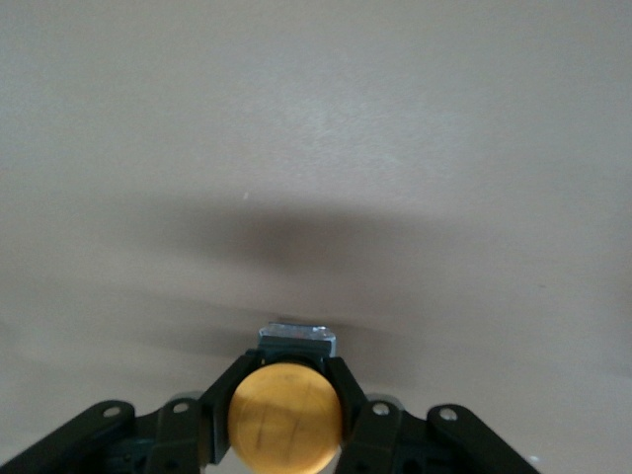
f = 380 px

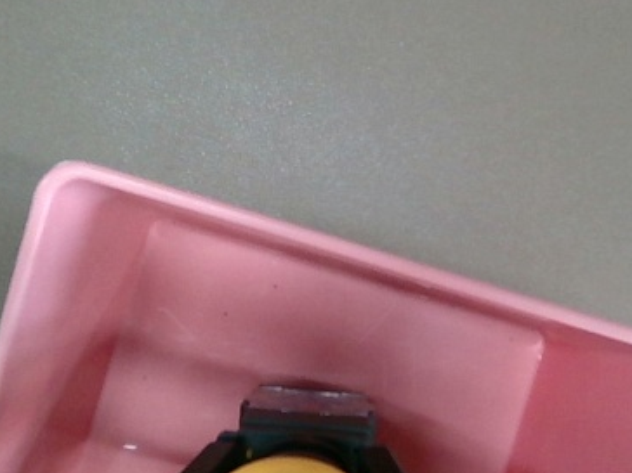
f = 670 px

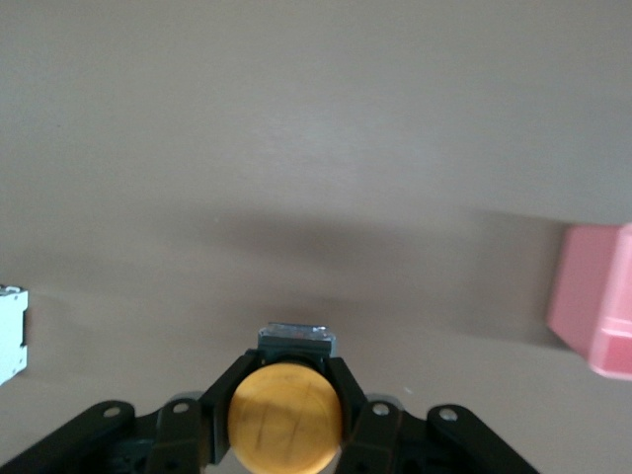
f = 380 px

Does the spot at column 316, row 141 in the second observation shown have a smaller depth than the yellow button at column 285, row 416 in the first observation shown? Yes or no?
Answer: no
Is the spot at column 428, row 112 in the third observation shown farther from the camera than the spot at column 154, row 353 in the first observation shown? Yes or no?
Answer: yes
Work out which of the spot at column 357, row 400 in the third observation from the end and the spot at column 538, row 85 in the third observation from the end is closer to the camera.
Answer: the spot at column 357, row 400 in the third observation from the end
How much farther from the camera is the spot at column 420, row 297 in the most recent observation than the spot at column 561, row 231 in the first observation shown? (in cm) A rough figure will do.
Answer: 13 cm
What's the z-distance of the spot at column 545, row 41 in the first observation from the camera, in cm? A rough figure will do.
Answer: about 19 cm
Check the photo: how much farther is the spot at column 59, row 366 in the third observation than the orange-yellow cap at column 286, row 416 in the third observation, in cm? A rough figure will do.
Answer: about 22 cm
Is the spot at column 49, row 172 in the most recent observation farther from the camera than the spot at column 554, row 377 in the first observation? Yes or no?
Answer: yes
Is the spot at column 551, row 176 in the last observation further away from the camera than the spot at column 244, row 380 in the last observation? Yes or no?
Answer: yes
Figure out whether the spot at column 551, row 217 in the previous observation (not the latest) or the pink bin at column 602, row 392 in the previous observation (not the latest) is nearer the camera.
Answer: the pink bin at column 602, row 392 in the previous observation (not the latest)
